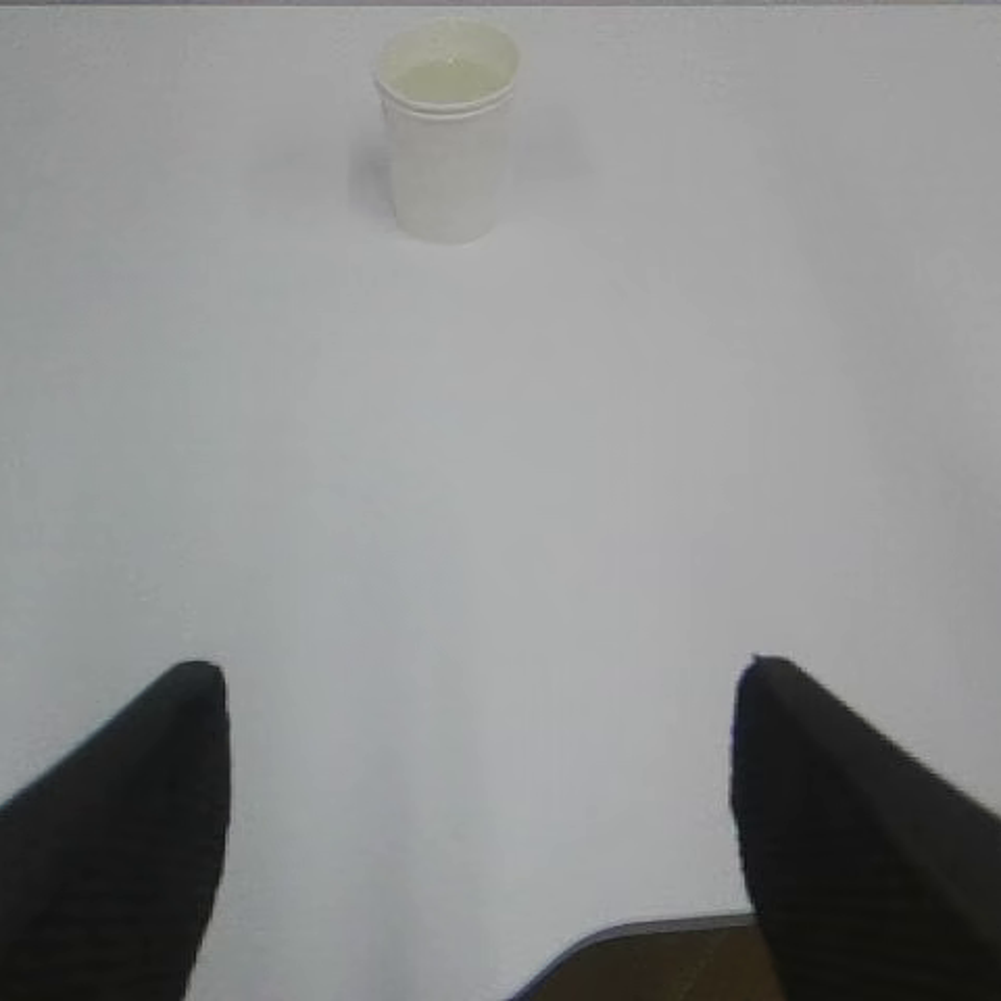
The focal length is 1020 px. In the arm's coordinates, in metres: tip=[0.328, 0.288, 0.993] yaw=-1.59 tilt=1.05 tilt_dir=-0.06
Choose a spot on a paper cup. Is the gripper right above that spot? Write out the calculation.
Paper cup: pixel (449, 126)
Where the gripper would land: below the image
Offset right in the image ≈ -0.002 m
Offset up in the image ≈ 0.363 m
Image right, in the arm's axes = (cos(yaw), sin(yaw)) = (cos(-1.59), sin(-1.59)) = (-0.019, -1.000)
Image up, in the arm's axes = (-sin(yaw), cos(yaw)) = (1.000, -0.019)
Move = offset right · image right + offset up · image up = -0.002 · (-0.019, -1.000) + 0.363 · (1.000, -0.019) = (0.363, -0.005) m
Target = tip + move = (0.328, 0.288) + (0.363, -0.005) = (0.691, 0.283) m
Distance to move = √(0.363² + (-0.005)²) = 0.363 m
Lined up (within 0.02 m)? 0.363 ≥ 0.02, so no
